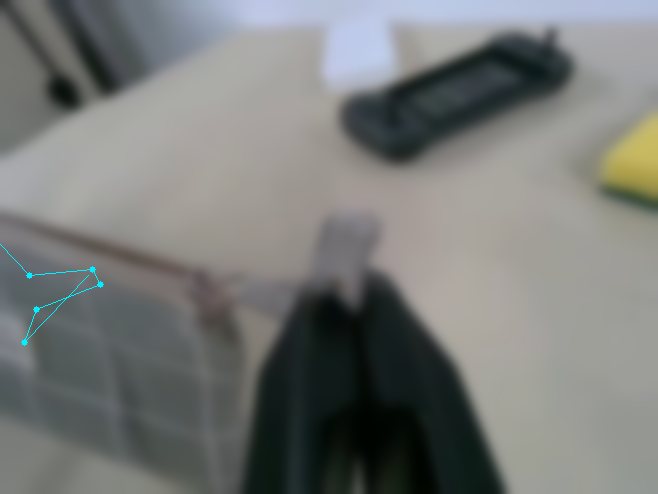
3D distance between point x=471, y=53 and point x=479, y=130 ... 8.8 centimetres
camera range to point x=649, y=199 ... 26.1 centimetres
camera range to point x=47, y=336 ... 15.9 centimetres
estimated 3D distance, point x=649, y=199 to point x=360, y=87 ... 29.9 centimetres
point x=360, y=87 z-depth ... 45.5 centimetres
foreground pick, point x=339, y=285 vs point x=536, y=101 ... point x=339, y=285
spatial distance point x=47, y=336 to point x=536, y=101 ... 40.9 centimetres
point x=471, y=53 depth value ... 38.8 centimetres
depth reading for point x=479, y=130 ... 35.9 centimetres
